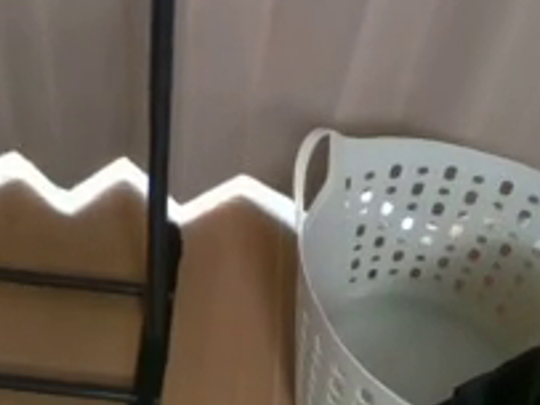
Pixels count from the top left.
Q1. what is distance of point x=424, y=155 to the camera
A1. About 44.1 inches.

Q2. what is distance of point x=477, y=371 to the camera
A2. About 49.9 inches.

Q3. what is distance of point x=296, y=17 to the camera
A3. About 45.4 inches.

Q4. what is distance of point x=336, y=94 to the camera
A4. About 47.6 inches.

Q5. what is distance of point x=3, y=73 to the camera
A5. About 47.9 inches.

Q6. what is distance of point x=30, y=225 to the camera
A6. About 53.4 inches.

